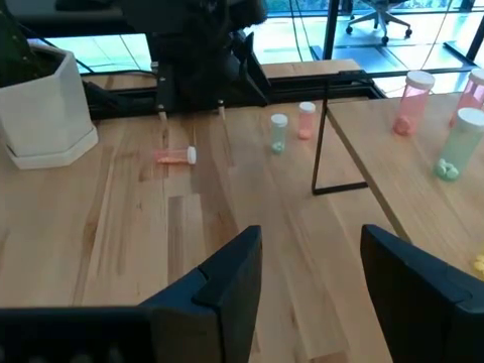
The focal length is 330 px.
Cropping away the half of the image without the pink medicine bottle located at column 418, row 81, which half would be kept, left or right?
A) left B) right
B)
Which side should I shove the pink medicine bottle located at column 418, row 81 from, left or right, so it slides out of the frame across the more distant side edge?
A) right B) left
A)
